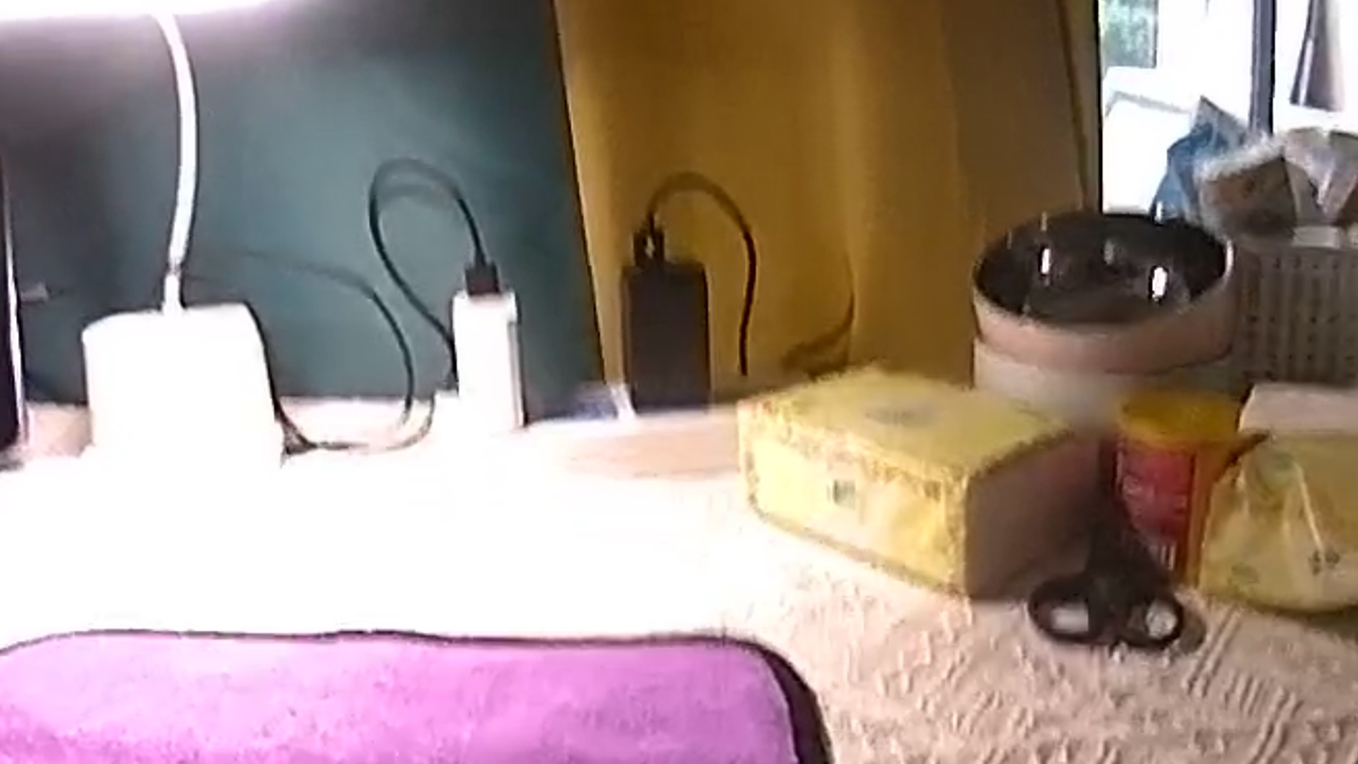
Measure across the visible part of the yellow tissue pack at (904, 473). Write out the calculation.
Actual size ≈ 15.0 cm
Endpoints: (739, 424), (1087, 529)
Size in pixels = √((1087 − 739)² + (529 − 424)²) = 363 px
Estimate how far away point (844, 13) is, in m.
0.56
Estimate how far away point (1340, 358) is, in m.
0.53
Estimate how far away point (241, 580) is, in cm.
50.9
